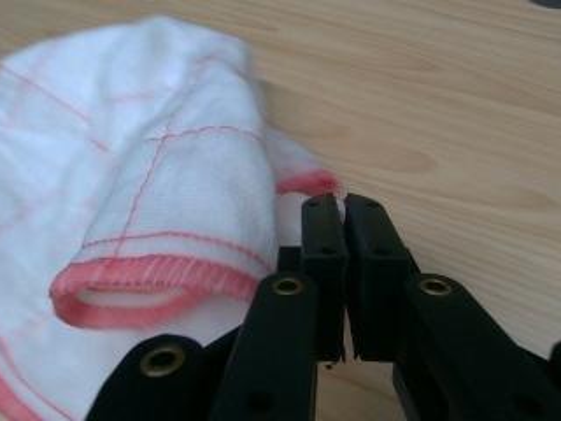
Input: I need to know which of the spot at (314, 134) and the spot at (13, 269) is farther from the camera.
Output: spot at (314, 134)
Input: Distance between the spot at (314, 134) and the spot at (81, 49) please
I need it in inches.
Output: 4.6
Input: From this vantage point, how far off is the spot at (540, 256), in inches?
Output: 5.3
Input: how about the spot at (467, 286), is it farther than 2 in from the camera
Output: Yes
Input: How far into the scene is the spot at (160, 104), counting from the camera, in inches?
Output: 6.8
Input: Does the spot at (81, 49) fall at a range of less than 3 in from the camera?
Output: No
Input: Is the spot at (239, 67) at less than 3.6 in from the camera?
Output: No
